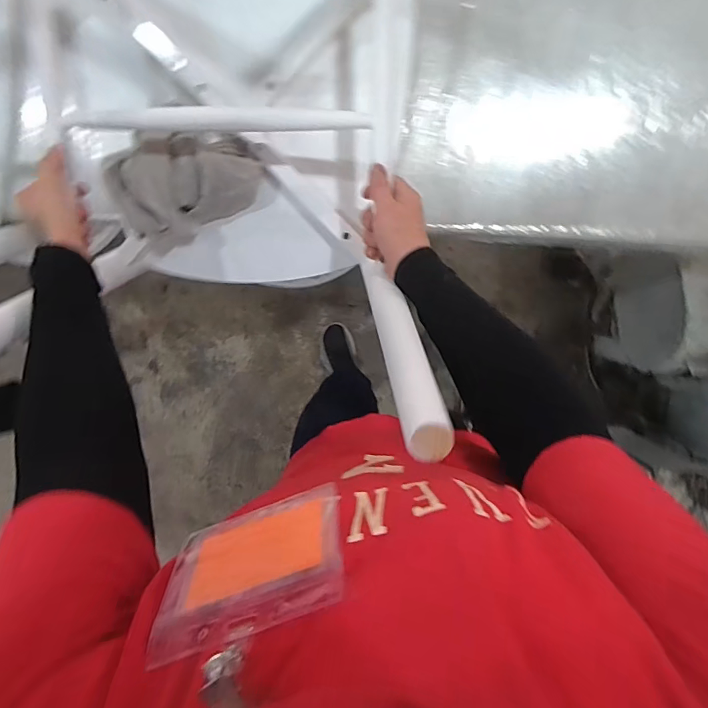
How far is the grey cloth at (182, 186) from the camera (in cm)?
59.0
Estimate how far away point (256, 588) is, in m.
0.25
